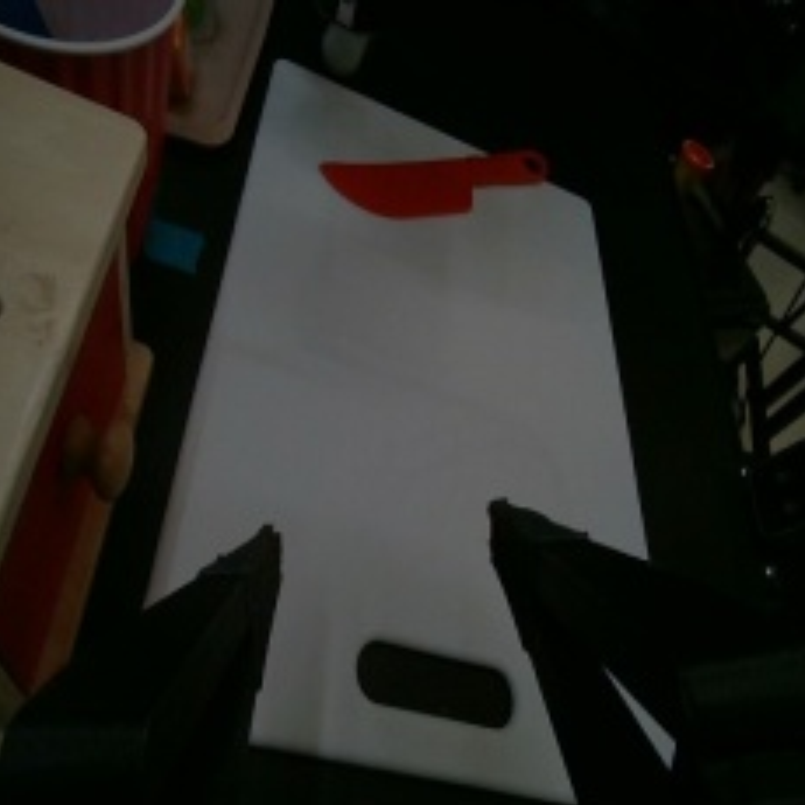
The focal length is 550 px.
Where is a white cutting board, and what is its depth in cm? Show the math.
Location: (365, 390)
Edge pixels: (201, 385), (633, 488)
Span in pixels = sqrt((633 - 201)^2 + (488 - 385)^2) = 444 px
Actual span: about 27.8 cm
Depth = focal length * actual span / span in pixels = 550 * 27.8 / 444 = 34.4 cm
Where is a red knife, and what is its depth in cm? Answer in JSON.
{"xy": [439, 183], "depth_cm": 42.5}
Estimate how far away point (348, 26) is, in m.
0.419
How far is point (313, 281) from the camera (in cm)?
34.6
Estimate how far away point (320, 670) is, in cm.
25.6
